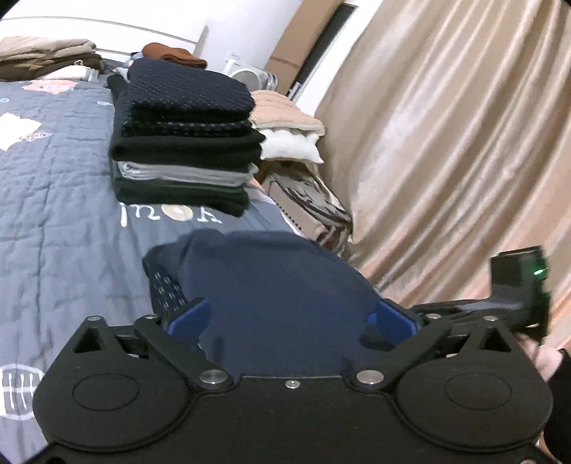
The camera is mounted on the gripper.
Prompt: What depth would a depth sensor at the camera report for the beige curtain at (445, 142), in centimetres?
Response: about 85.8 centimetres

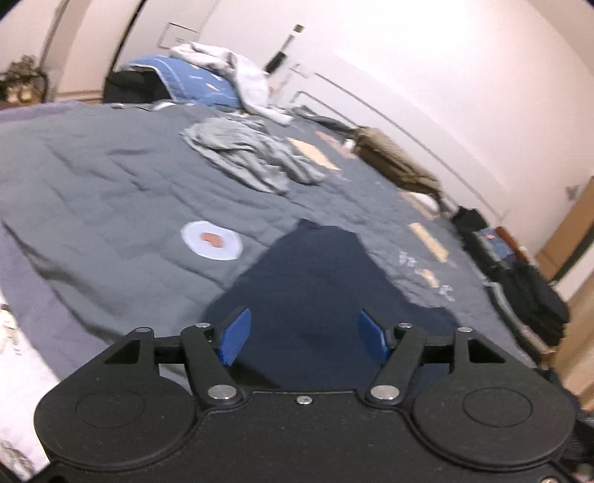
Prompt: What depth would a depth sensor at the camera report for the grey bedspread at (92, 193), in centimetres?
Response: about 23.8 centimetres

